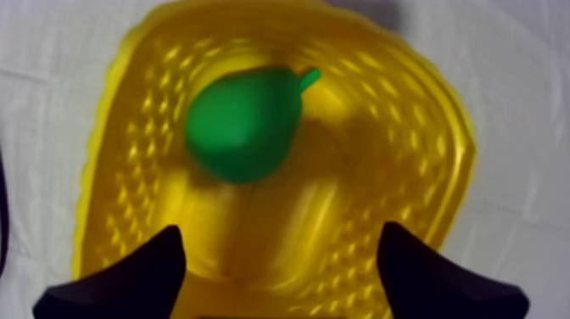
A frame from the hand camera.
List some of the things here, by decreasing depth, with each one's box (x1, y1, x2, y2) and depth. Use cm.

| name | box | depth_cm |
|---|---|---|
| yellow plastic basket | [73, 0, 475, 318] | 22.3 |
| green toy pear | [185, 68, 320, 184] | 19.0 |

